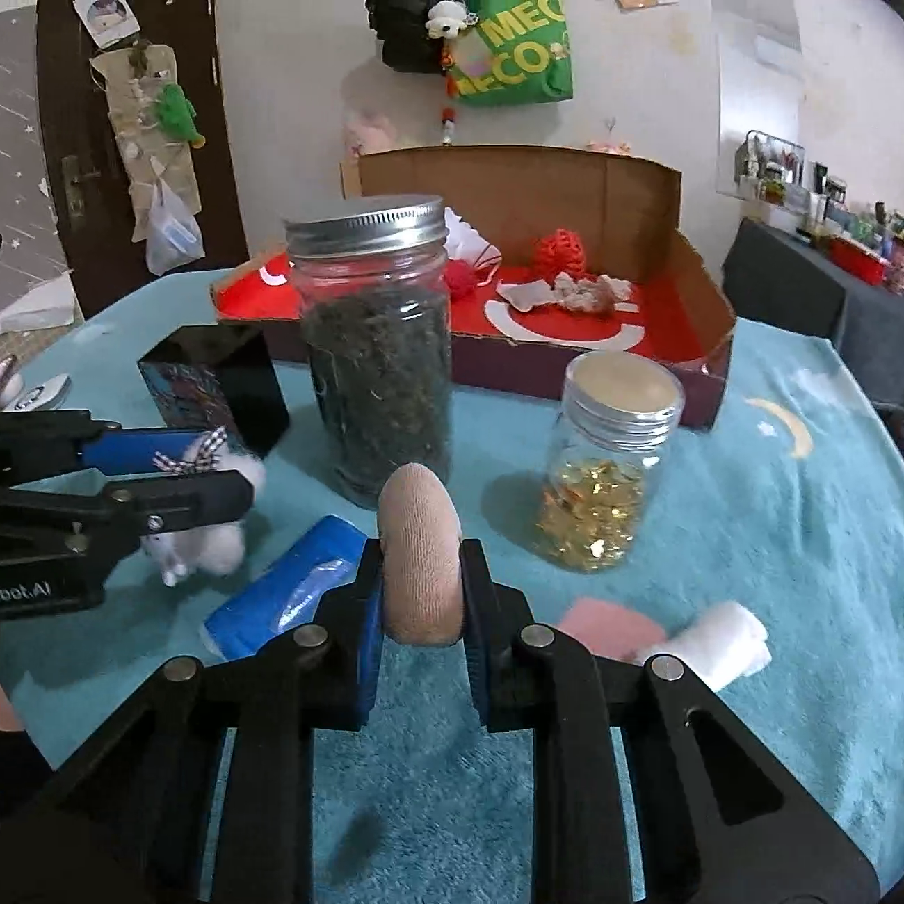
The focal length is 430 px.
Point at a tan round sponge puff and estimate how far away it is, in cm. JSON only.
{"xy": [416, 519], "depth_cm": 10.9}
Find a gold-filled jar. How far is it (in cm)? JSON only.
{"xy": [622, 403], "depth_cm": 11.5}
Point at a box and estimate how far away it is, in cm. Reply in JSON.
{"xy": [517, 192], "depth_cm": 39.0}
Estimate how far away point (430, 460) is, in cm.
18.3
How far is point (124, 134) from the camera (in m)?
0.855
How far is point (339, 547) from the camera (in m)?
0.164
